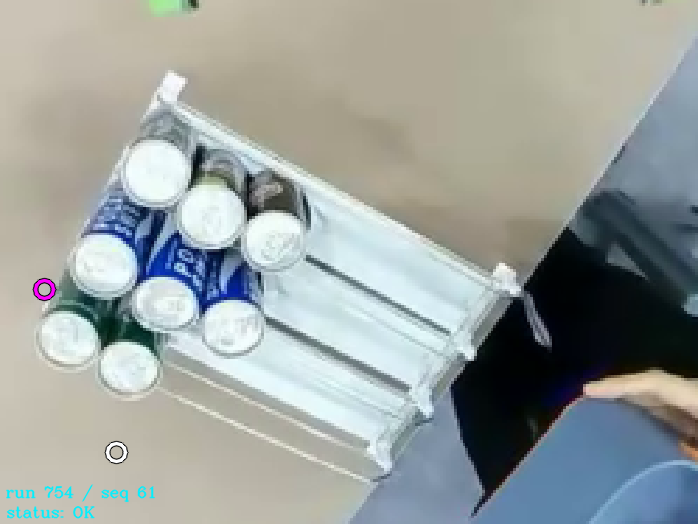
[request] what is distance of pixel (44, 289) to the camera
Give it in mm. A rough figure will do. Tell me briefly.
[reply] Roughly 739 mm.
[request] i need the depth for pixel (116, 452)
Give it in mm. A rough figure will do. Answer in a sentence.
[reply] The depth is 812 mm.
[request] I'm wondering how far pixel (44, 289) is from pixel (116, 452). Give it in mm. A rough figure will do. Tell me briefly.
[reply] Just about 191 mm.
